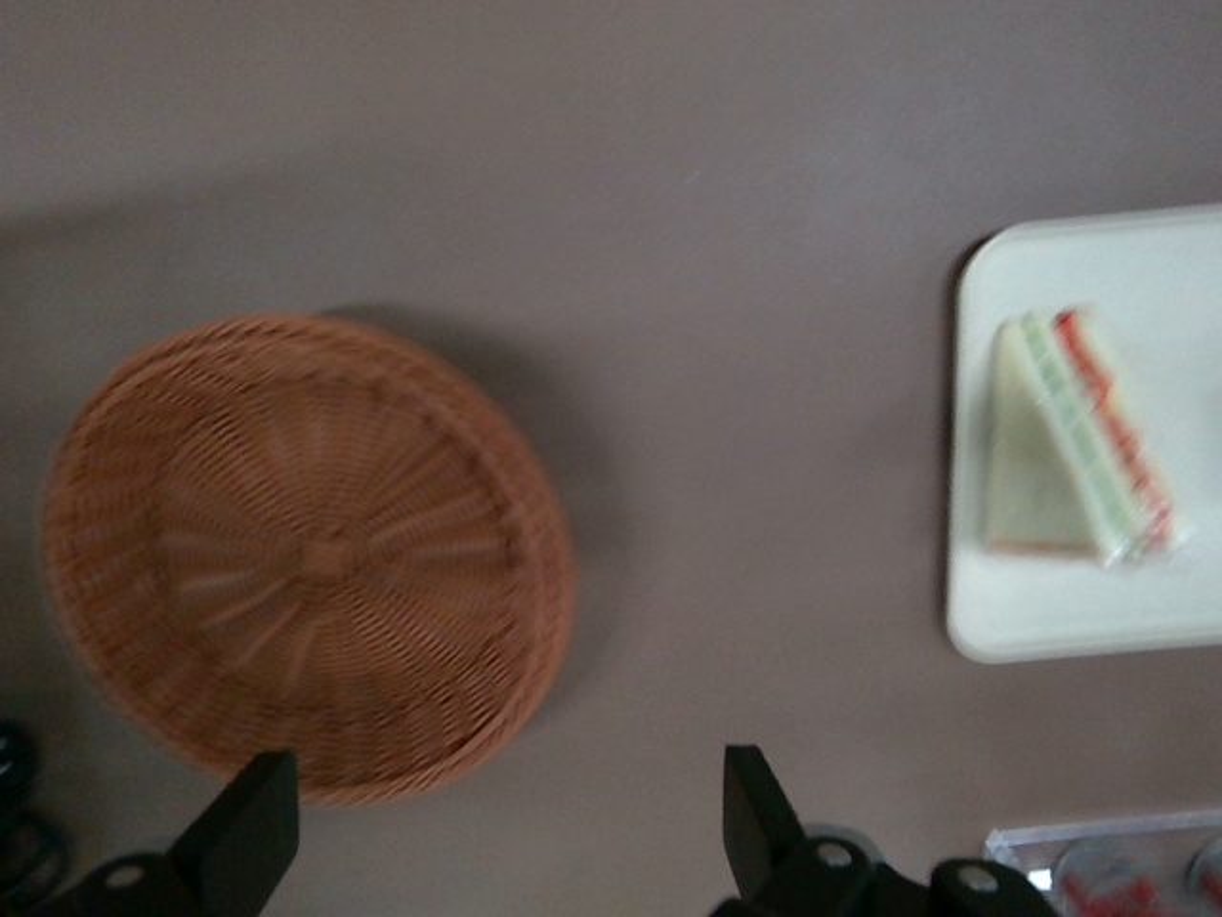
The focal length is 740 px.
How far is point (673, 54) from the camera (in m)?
0.386
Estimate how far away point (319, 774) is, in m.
0.455
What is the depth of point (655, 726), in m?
0.495
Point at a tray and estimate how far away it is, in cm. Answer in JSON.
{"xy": [1146, 623], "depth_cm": 47.2}
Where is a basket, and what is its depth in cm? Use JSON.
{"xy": [308, 554], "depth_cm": 45.1}
